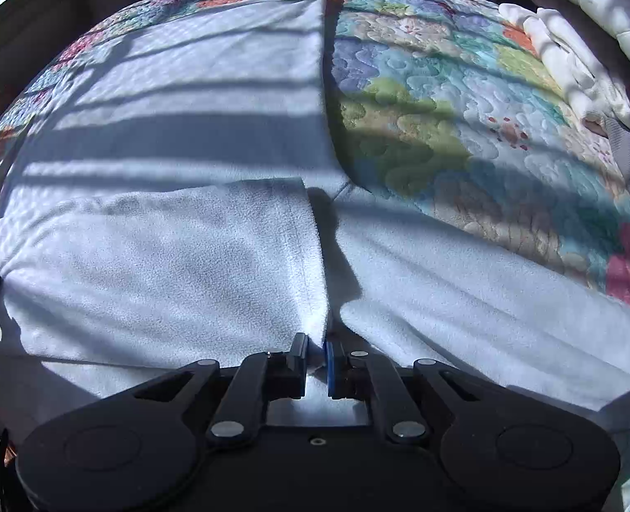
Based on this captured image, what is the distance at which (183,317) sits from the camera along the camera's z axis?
16.3 centimetres

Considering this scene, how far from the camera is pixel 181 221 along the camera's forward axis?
0.590 ft

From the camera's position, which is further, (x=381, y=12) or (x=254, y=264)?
(x=381, y=12)

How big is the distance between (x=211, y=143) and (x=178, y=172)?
0.116 feet

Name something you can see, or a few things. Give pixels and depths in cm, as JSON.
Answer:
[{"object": "floral quilt", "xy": [465, 130], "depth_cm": 23.0}]

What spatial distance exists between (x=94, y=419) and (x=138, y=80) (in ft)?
1.322

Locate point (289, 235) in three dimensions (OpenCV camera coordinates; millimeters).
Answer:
(-14, -12, 173)

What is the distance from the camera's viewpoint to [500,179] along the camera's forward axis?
207 millimetres

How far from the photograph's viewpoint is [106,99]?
0.953 ft

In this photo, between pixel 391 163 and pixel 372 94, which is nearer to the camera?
pixel 391 163

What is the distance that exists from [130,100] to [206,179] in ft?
0.647

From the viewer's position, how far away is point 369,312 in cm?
14.7

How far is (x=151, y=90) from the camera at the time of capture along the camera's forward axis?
277 millimetres

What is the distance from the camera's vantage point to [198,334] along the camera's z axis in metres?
0.160

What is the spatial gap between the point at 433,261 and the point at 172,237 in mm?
158

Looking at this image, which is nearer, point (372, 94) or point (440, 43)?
point (372, 94)

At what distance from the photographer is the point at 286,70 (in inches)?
10.27

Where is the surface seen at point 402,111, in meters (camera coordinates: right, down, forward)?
(0.075, -0.126, 0.239)
